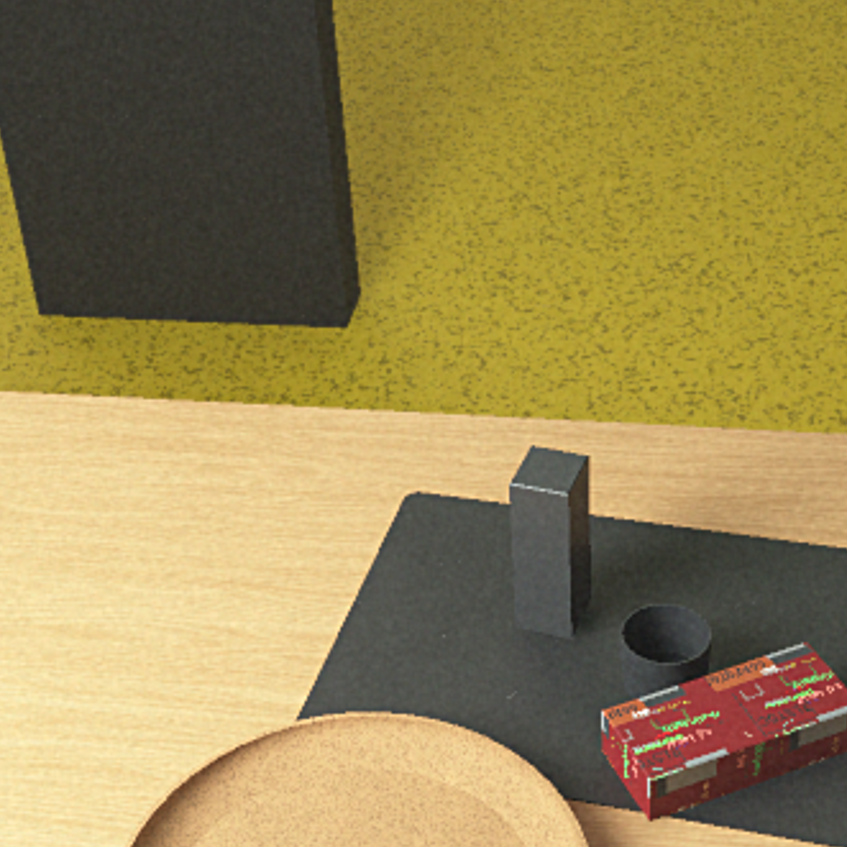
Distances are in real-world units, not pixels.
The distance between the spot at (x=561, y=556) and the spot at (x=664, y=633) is 6.9 centimetres.
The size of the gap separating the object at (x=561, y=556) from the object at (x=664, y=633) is 3.5 centimetres.
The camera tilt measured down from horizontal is 35 deg.
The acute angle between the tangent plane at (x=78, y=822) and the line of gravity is 90 deg.
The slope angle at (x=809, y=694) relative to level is 0 deg.
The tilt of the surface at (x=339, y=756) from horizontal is 26 deg.
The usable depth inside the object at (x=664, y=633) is 3.1 centimetres.
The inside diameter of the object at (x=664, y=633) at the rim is 4.4 centimetres.
